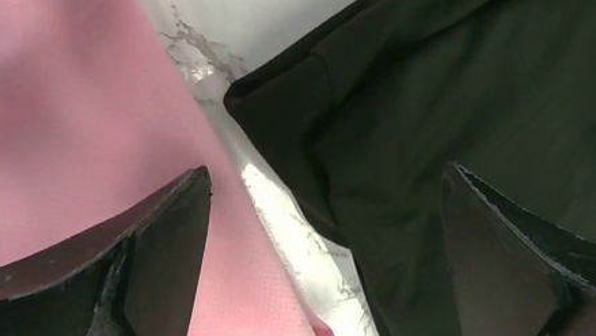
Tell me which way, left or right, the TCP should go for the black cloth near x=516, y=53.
right
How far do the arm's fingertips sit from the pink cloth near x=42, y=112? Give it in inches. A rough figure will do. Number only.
3
